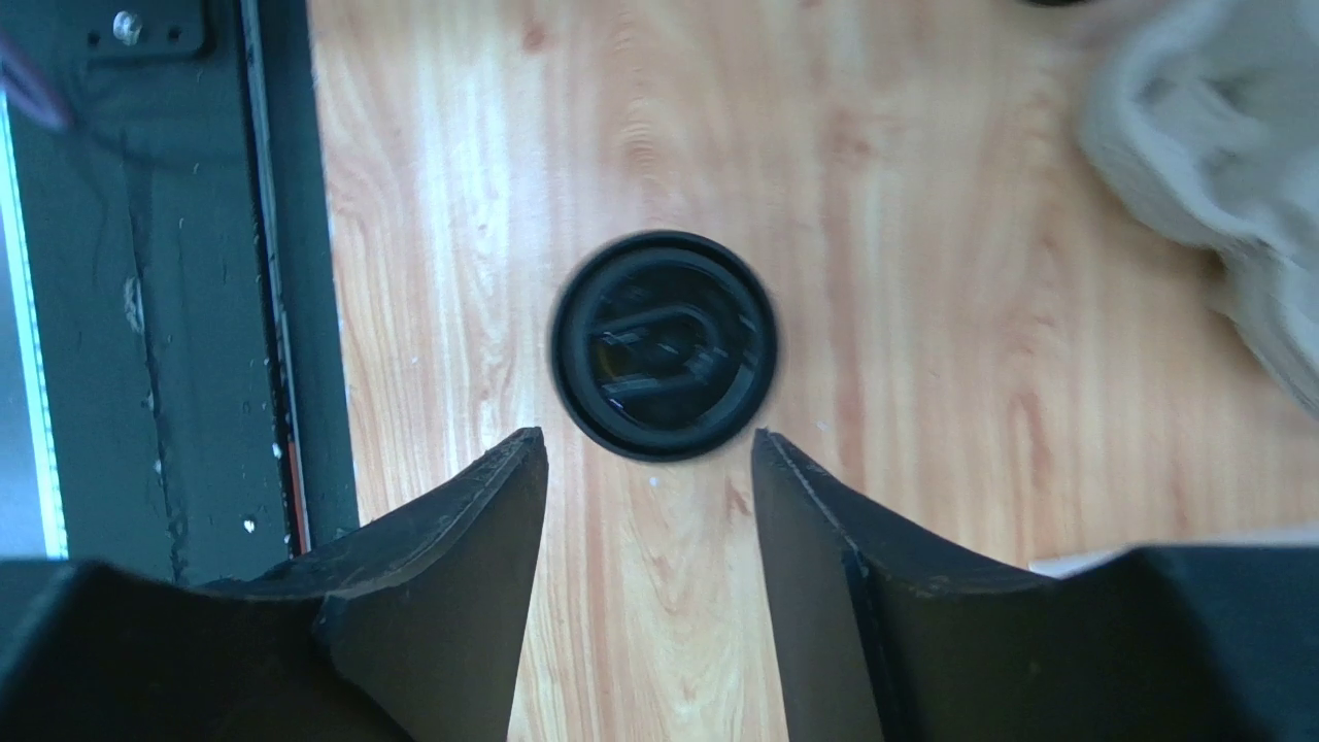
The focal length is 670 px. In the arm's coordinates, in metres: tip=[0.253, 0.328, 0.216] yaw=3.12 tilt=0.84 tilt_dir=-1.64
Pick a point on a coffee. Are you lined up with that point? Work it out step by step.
Coffee: pixel (667, 343)
Going straight down, the gripper lands at: (641, 406)
Error right in the picture ≈ 0.010 m
Error up in the picture ≈ 0.022 m
Picture right, in the arm's axes = (cos(yaw), sin(yaw)) = (cos(3.12), sin(3.12)) = (-1.000, 0.022)
Picture up, in the arm's axes = (-sin(yaw), cos(yaw)) = (-0.022, -1.000)
Move = error right × picture right + error up × picture up = 0.010 × (-1.000, 0.022) + 0.022 × (-0.022, -1.000) = (-0.010, -0.022) m
Goal = tip + move = (0.253, 0.328) + (-0.010, -0.022) = (0.243, 0.306) m
Distance to move = √((-0.010)² + (-0.022)²) = 0.024 m
Lined up (within 0.02 m)? 0.024 ≥ 0.02, so no
